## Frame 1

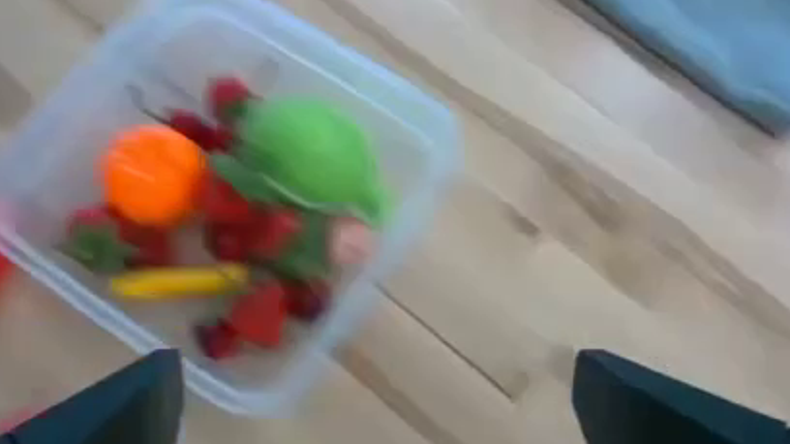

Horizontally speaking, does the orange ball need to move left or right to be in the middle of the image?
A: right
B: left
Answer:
A
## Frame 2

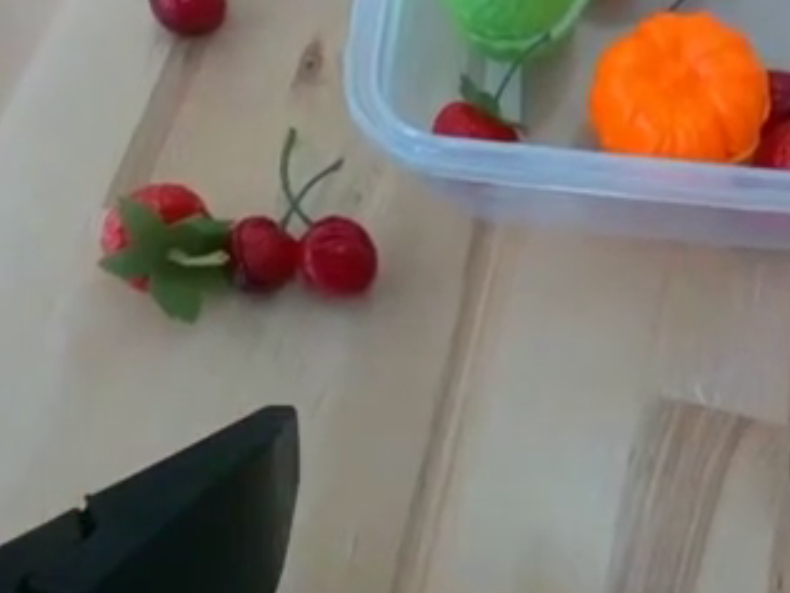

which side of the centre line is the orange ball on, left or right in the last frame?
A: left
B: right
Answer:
B
